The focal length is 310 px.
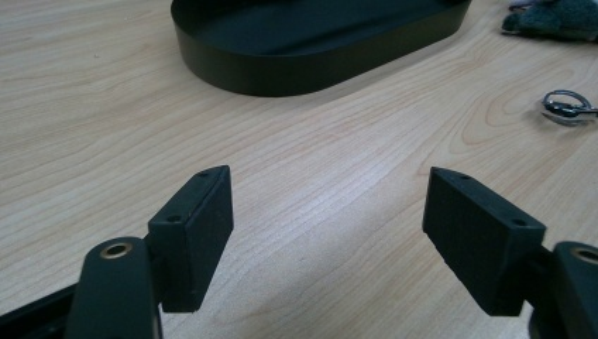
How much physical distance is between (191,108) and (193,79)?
1.27 inches

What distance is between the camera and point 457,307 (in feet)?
0.417

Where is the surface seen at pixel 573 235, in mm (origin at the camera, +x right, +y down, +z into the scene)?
(139, 33, 153)

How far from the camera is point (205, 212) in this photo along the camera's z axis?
0.255 ft

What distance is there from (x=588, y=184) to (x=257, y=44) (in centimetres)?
24.5

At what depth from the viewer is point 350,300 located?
0.417ft

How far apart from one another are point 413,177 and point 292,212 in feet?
0.239

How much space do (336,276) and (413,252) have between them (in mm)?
39

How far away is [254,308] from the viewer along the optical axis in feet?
0.405

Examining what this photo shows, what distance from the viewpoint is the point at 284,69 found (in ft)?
0.656

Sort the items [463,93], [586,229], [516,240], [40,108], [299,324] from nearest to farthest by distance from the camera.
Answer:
1. [516,240]
2. [299,324]
3. [586,229]
4. [40,108]
5. [463,93]

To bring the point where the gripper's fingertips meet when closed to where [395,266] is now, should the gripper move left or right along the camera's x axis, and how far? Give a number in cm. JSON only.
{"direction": "right", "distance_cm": 3.4}

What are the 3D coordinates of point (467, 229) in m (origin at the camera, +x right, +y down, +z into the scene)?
(0.045, 0.016, 0.080)

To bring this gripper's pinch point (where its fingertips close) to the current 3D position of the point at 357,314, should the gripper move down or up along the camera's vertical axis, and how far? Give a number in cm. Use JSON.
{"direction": "down", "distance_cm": 5.2}

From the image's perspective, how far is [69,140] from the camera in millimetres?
178

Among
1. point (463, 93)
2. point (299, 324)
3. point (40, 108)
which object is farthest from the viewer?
point (463, 93)

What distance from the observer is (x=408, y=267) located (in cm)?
13.8

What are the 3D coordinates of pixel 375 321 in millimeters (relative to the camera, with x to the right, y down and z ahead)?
(31, 61, 122)

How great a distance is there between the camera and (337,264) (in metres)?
0.137

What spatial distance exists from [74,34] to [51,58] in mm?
38

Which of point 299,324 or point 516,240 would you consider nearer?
point 516,240

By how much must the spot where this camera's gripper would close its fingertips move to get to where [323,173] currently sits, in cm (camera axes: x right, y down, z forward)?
(0.4, -0.4, 5.9)

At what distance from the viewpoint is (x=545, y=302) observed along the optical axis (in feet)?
0.205

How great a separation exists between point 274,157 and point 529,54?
0.262 metres

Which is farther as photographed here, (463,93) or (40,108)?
(463,93)

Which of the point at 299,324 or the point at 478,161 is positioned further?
the point at 478,161

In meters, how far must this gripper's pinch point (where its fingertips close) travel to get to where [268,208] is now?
0.051
